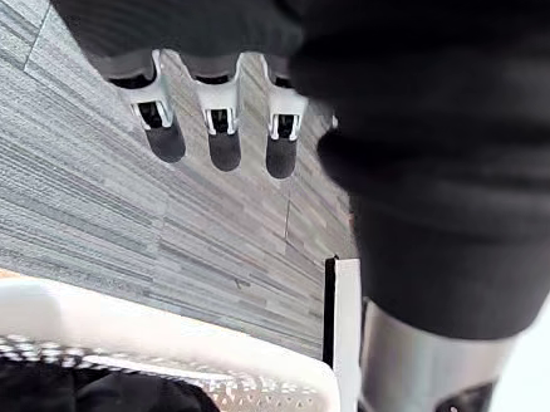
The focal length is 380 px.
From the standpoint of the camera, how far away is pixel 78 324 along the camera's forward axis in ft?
0.398

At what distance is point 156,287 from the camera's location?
0.821 meters

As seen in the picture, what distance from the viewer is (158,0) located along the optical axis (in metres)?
0.065

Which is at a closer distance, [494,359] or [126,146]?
[494,359]

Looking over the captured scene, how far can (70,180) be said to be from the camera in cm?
69.6

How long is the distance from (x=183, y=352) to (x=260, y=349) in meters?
0.053

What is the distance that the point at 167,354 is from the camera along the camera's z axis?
6.18 inches

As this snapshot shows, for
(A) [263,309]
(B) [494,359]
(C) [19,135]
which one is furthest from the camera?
(A) [263,309]

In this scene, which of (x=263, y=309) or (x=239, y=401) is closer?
(x=239, y=401)

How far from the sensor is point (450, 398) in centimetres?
8.0

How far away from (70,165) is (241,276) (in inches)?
21.58

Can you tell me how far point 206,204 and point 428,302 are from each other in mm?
953

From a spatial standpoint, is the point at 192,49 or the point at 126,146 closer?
the point at 192,49

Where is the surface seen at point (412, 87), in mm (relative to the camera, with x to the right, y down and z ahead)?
(15, -13, 44)

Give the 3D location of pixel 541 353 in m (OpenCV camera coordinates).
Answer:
(0.775, 0.430, 1.091)

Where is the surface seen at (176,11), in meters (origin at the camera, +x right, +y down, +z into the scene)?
(-0.017, -0.033, 0.067)

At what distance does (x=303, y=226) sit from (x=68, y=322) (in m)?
1.336

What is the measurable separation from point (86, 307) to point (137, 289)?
0.715 meters

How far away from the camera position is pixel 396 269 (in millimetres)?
70

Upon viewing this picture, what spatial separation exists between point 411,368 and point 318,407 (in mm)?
196

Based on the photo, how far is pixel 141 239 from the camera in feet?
2.651

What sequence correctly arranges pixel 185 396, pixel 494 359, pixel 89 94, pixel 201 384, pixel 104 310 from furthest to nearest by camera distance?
pixel 89 94, pixel 201 384, pixel 185 396, pixel 104 310, pixel 494 359

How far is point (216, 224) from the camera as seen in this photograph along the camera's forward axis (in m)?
1.021
